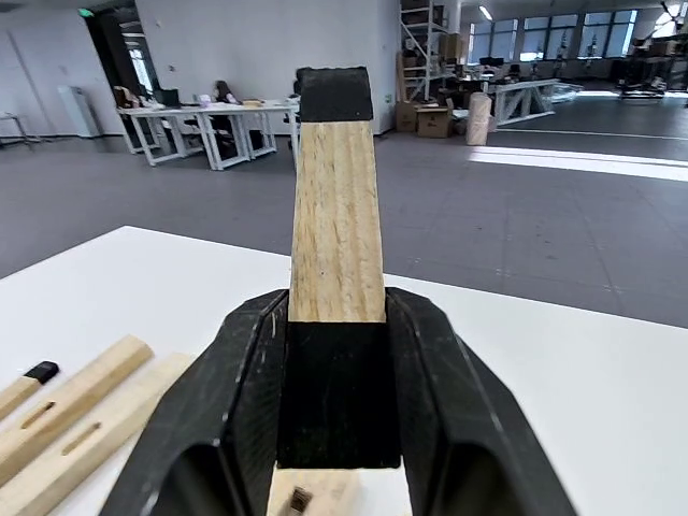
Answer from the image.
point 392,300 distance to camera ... 8.7 cm
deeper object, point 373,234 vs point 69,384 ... point 69,384
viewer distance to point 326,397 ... 8.5 cm
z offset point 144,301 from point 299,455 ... 38.1 cm
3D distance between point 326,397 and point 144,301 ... 46.7 cm
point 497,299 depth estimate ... 41.3 cm
